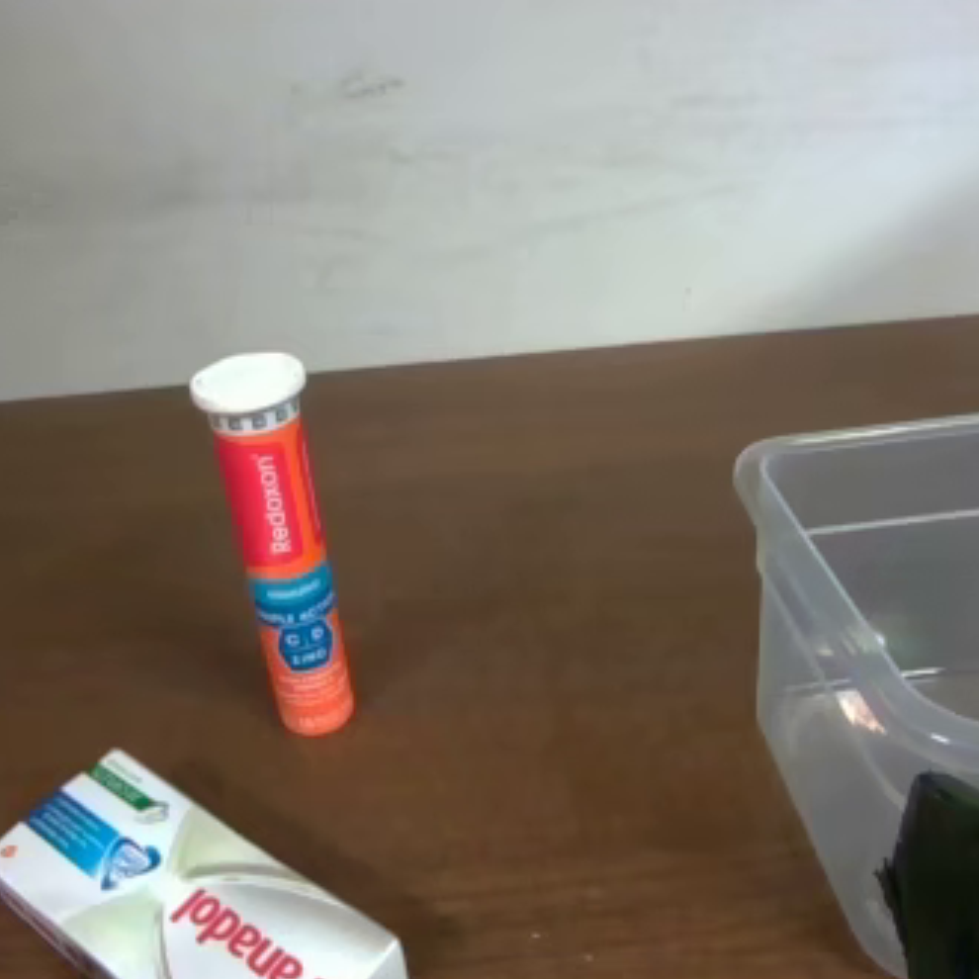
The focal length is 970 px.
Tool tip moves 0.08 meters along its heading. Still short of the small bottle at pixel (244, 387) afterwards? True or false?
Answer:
true
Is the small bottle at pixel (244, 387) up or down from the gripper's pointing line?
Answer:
down
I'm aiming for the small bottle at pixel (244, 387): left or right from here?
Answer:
left
